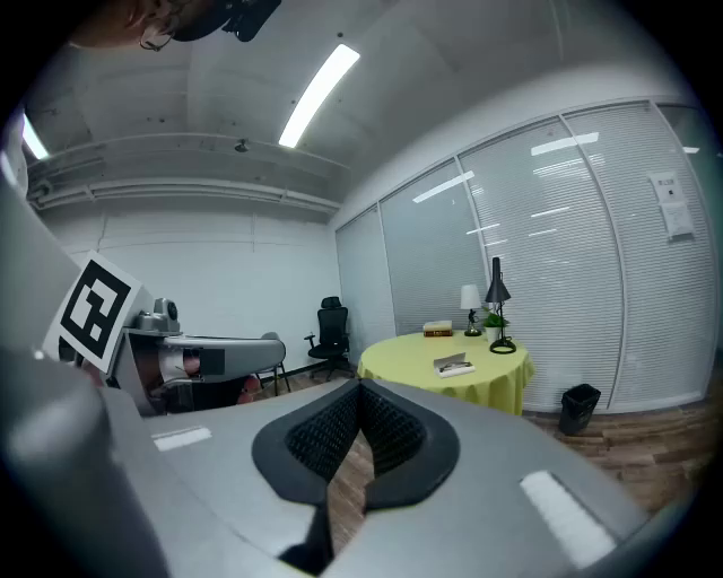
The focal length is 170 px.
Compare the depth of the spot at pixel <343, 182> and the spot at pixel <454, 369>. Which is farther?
spot at pixel <343, 182>

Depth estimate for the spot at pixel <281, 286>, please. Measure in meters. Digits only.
2.50

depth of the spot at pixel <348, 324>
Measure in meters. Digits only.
2.83

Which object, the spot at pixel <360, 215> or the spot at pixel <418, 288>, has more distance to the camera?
spot at pixel <360, 215>

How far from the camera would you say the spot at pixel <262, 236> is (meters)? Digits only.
2.39

